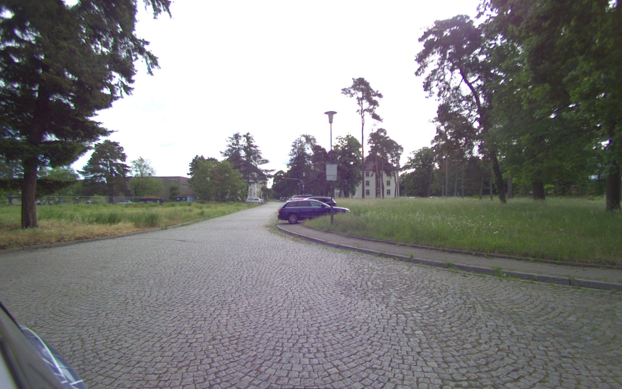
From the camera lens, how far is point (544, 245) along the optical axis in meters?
7.96

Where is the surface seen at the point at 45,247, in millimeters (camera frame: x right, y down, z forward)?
(-9184, 1835, 11382)

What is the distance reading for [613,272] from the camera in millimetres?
6486

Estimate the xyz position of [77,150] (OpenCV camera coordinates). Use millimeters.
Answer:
(-8576, -1555, 12123)

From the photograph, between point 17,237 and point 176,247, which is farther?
point 17,237

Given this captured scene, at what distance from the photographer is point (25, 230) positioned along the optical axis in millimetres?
12553

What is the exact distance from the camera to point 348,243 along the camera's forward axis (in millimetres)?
11374

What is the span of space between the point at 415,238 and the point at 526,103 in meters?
4.76

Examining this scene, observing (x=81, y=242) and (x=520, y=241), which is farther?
(x=81, y=242)

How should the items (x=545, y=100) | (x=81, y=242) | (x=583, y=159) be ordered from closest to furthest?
(x=545, y=100) < (x=81, y=242) < (x=583, y=159)

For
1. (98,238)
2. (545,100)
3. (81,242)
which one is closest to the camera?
(545,100)

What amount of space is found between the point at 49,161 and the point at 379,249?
41.4 feet

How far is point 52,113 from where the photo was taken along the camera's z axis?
13.3 metres

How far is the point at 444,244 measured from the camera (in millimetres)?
9273

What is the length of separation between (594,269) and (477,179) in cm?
2843

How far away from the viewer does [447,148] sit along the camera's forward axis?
6811 centimetres

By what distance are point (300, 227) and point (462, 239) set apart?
945 centimetres

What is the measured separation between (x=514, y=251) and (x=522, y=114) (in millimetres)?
11153

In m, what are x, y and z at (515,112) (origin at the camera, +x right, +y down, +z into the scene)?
(11.63, -4.37, 17.92)

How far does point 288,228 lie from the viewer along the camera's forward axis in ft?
57.1

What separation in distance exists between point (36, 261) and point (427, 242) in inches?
430

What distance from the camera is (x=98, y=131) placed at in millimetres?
13274

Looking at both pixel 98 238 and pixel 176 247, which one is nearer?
pixel 176 247
